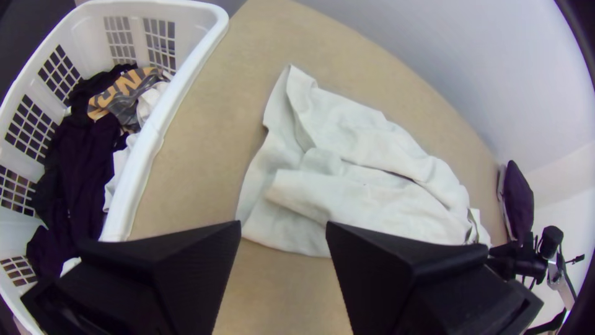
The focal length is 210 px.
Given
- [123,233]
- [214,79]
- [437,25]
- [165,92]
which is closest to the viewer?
[123,233]

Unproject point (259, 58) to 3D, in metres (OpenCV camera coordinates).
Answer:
(-0.030, -0.149, 0.254)

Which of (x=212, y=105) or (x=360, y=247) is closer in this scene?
(x=360, y=247)

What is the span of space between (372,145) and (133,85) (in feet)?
1.47

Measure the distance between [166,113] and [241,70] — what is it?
109 millimetres

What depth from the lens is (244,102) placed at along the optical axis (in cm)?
23.0

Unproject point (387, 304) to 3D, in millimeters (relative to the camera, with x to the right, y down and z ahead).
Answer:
(32, 41, 50)

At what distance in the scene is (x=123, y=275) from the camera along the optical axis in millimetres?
37

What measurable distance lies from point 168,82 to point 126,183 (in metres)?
0.28

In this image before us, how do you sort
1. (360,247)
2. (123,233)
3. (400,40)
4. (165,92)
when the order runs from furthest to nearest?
(400,40)
(165,92)
(123,233)
(360,247)

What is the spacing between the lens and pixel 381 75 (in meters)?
0.33

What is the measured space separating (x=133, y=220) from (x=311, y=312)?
20.1 cm

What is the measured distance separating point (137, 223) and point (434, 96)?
23.32 inches

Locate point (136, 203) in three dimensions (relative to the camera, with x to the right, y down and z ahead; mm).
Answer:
(-136, 30, 163)

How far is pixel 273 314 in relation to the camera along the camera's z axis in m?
0.18

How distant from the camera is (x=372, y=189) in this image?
0.714ft

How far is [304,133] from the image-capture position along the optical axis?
228mm

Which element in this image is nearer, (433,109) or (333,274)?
(333,274)

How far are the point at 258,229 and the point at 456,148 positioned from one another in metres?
0.47

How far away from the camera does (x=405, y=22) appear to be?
0.37 meters

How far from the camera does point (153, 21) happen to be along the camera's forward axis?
25.5 centimetres

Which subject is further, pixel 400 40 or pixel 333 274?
pixel 400 40

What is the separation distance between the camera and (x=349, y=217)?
196 mm
